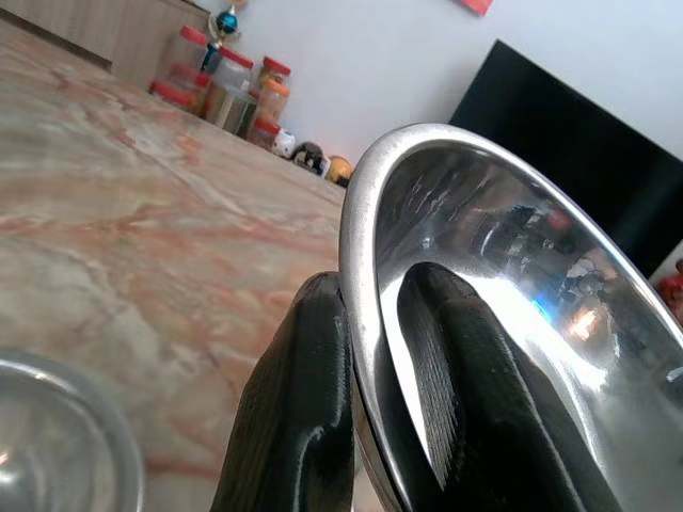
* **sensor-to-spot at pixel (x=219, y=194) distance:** 53.3 centimeters
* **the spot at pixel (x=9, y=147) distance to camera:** 38.9 centimeters
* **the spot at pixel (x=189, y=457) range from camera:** 21.6 centimeters
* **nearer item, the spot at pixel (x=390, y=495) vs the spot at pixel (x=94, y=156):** The spot at pixel (x=390, y=495)
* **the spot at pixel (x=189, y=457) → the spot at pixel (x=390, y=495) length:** 18.5 centimeters
